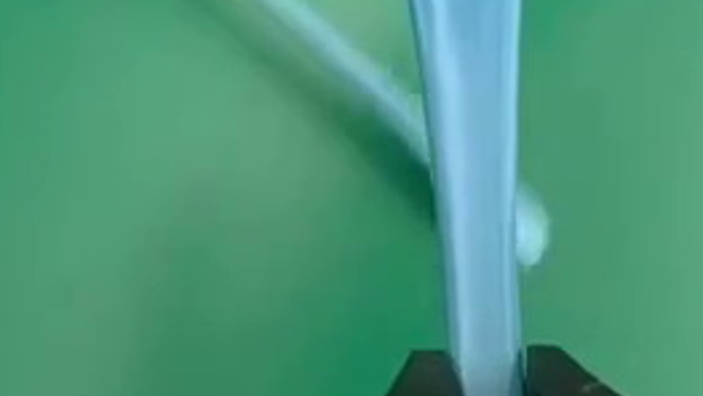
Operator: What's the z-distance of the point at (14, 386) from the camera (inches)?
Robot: roughly 6.2in
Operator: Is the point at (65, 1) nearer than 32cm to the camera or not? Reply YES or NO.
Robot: YES
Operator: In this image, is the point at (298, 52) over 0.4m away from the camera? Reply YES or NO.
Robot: NO
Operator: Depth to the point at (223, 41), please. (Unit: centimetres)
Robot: roughly 21.4cm
